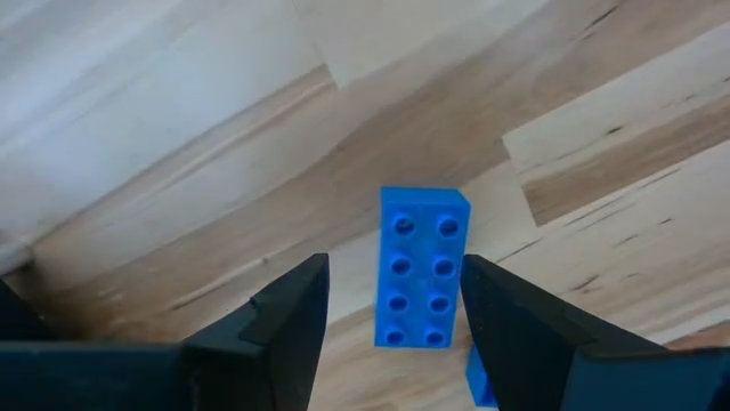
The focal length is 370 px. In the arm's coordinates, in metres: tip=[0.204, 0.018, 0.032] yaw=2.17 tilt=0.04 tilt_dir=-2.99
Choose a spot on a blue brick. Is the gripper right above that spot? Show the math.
Blue brick: pixel (421, 265)
Where the gripper would land: (396, 248)
Offset right in the picture ≈ 0.009 m
Offset up in the picture ≈ -0.008 m
Picture right, in the arm's axes = (cos(yaw), sin(yaw)) = (cos(2.17), sin(2.17)) = (-0.564, 0.826)
Picture up, in the arm's axes = (-sin(yaw), cos(yaw)) = (-0.826, -0.564)
Move = offset right * picture right + offset up * picture up = 0.009 * (-0.564, 0.826) + (-0.008) * (-0.826, -0.564) = (0.002, 0.012) m
Target = tip + move = (0.204, 0.018) + (0.002, 0.012) = (0.206, 0.030) m
Length of the move = sqrt(0.002^2 + 0.012^2) = 0.012 m
Lined up (within 0.02 m)? 0.012 < 0.02, so yes
